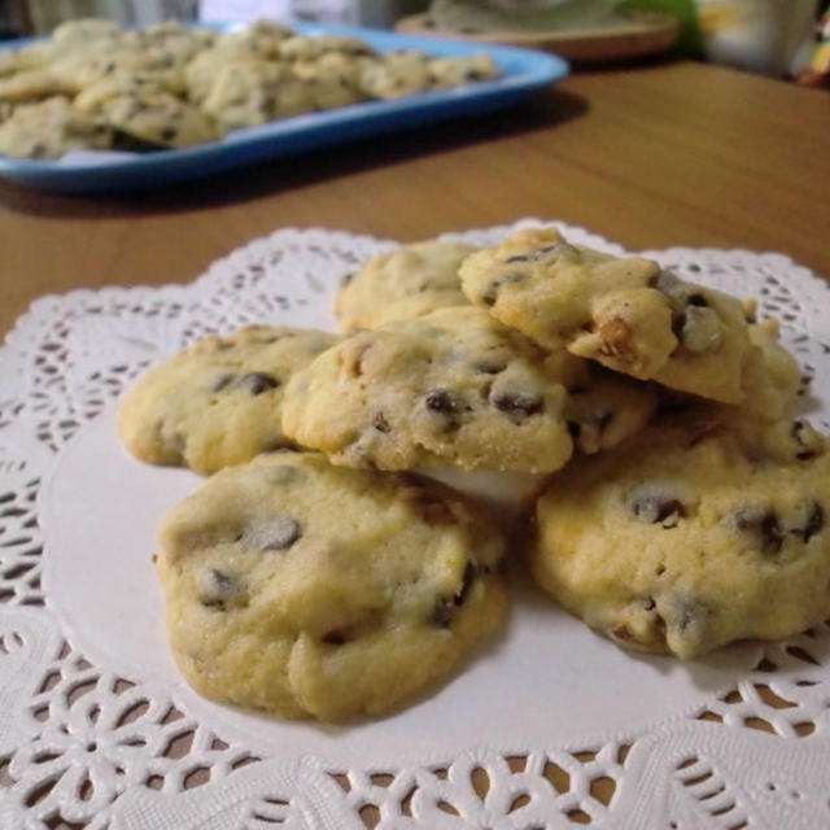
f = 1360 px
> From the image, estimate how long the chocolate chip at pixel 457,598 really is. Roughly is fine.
1 cm, roughly.
